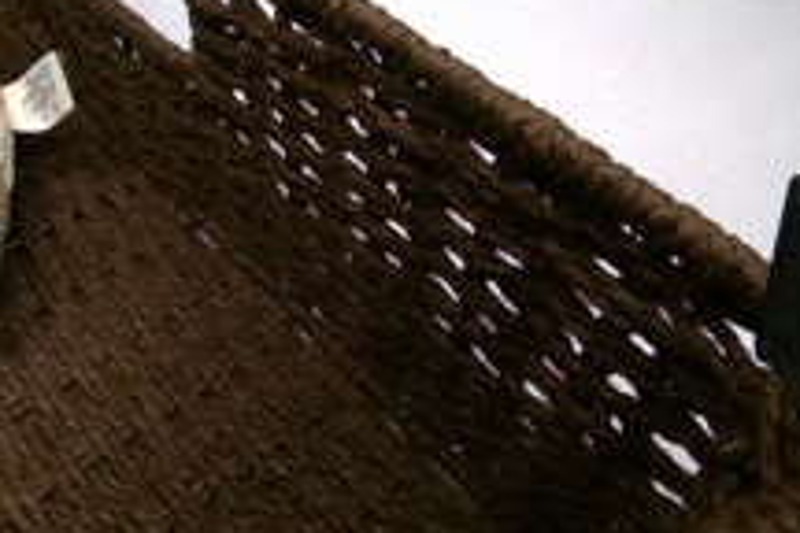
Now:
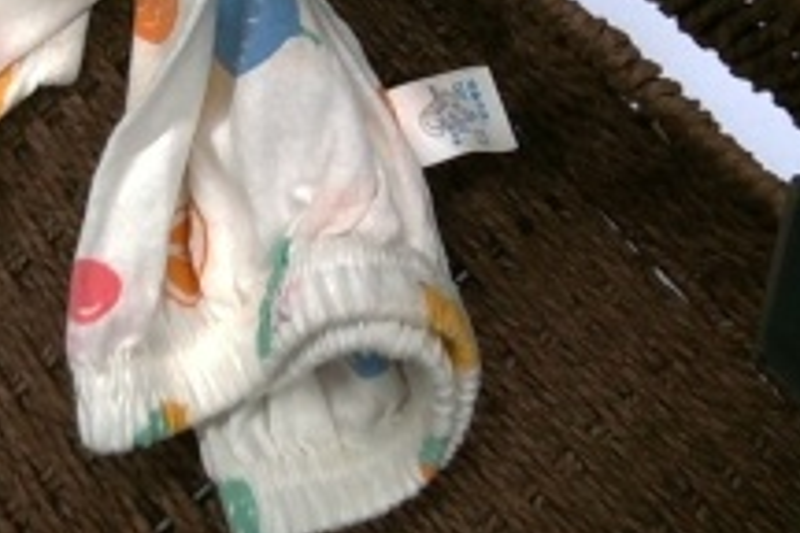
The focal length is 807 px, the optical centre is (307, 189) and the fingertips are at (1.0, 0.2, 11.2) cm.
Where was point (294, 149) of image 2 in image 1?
out of view
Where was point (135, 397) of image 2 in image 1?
out of view
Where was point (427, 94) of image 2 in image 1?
[26, 85]
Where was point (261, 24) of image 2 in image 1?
out of view
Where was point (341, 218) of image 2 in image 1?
out of view
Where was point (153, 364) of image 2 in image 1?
out of view
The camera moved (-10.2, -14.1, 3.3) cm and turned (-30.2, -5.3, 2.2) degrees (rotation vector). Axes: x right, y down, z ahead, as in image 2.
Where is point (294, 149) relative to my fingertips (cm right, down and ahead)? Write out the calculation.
Same point in image 1: out of view, so can't triangulate
Depth: about 17.7 cm
Right of the camera = (x - centre x) * depth / focal length = (294 - 307) * 17.7 / 807 = -0.3 cm
Down from the camera = (y - centre y) * depth / focal length = (149 - 189) * 17.7 / 807 = -0.9 cm
From the fingertips = (right, down, depth) - fingertips = (-0.3, -0.9, 17.7) - (1.0, 0.2, 11.2) = (-1.3, -1.1, 6.5) cm
If I closed now, would that point be between the fingertips? no
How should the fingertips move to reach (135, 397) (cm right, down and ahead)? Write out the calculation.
Same point in image 1: out of view, so can't triangulate
Depth: about 17.3 cm
Right of the camera = (x - centre x) * depth / focal length = (135 - 307) * 17.3 / 807 = -3.7 cm
Down from the camera = (y - centre y) * depth / focal length = (397 - 189) * 17.3 / 807 = 4.5 cm
From the fingertips = (right, down, depth) - fingertips = (-3.7, 4.5, 17.3) - (1.0, 0.2, 11.2) = (-4.7, 4.3, 6.1) cm
If I closed now, would that point be between the fingertips? no
